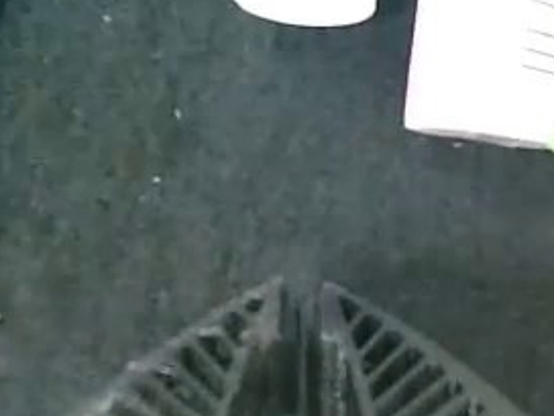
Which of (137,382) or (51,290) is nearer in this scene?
(137,382)

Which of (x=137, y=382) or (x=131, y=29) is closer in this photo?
(x=137, y=382)

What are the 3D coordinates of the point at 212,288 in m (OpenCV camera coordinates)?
(-0.010, 0.012, 0.144)

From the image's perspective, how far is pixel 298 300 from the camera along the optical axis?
0.143 m

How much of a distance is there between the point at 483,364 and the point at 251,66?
58 millimetres

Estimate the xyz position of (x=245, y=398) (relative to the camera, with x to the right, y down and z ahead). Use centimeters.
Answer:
(-0.4, 2.3, 11.2)

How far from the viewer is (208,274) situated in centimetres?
14.4

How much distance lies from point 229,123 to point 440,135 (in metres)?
0.033

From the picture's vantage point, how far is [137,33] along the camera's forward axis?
0.146 metres

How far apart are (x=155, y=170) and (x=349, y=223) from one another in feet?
0.102

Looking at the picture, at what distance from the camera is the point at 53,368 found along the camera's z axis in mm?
146

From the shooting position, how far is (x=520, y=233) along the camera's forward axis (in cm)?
14.0

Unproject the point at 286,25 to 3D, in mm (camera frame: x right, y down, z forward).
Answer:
(1, -29, 144)

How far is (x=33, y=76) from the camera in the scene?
14.7 centimetres

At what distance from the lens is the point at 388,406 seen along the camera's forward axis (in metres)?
0.107

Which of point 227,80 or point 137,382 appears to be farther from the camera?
point 227,80

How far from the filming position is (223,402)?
106 millimetres

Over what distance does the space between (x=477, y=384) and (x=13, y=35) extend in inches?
3.54

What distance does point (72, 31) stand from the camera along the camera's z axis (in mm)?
147

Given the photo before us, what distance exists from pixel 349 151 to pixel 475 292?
29 millimetres

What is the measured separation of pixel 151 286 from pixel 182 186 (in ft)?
0.052
